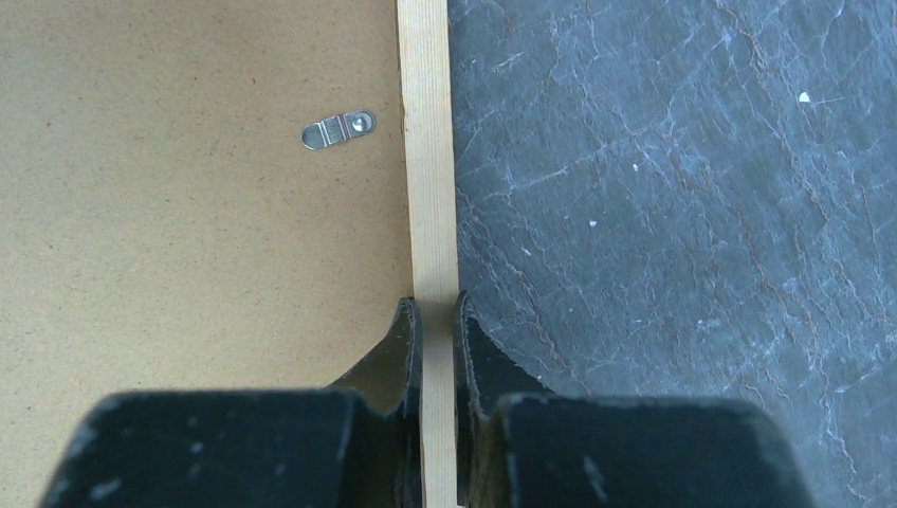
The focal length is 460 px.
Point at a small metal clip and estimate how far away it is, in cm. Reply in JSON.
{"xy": [347, 126], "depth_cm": 14.2}
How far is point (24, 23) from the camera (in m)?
0.12
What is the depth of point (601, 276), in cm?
17.4
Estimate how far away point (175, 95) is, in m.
0.13
